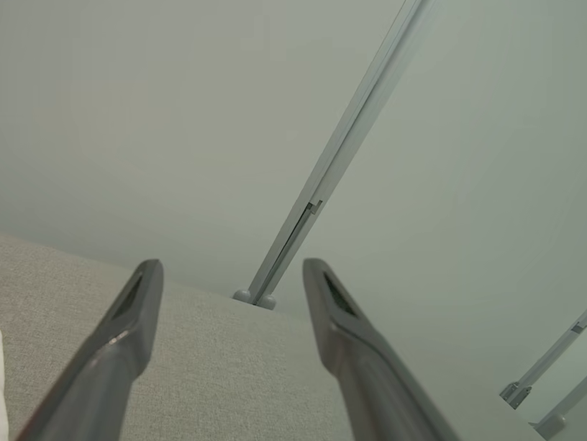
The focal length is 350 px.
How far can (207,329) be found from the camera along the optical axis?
1.294 feet

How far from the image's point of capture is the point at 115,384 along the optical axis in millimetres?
65

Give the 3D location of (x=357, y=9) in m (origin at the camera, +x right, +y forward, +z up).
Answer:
(0.111, 0.669, 0.375)

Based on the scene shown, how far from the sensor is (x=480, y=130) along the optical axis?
2.773ft

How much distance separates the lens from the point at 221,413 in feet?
0.950

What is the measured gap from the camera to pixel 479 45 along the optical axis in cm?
76.8

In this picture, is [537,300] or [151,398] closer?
[151,398]

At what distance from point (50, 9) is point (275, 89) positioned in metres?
0.390

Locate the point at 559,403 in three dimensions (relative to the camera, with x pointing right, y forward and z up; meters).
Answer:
(0.835, 1.168, -0.578)

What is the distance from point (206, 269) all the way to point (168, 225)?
0.135 m

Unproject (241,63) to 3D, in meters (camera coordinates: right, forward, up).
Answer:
(-0.093, 0.638, 0.279)

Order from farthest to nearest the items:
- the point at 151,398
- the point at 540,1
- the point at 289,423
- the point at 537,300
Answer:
the point at 537,300
the point at 540,1
the point at 289,423
the point at 151,398

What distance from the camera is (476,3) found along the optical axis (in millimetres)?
734

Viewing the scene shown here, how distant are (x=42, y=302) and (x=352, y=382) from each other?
34.1cm

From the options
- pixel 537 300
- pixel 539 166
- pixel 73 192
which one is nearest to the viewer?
pixel 73 192

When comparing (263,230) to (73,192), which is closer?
(73,192)

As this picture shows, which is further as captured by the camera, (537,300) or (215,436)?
(537,300)

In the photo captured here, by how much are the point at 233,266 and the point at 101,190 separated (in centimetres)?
32.2

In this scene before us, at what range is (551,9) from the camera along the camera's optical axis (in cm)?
78.2

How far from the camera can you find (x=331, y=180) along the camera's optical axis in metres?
0.792

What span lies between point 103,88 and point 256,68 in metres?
0.271

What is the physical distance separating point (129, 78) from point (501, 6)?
0.716 meters

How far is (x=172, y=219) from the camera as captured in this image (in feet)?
2.314
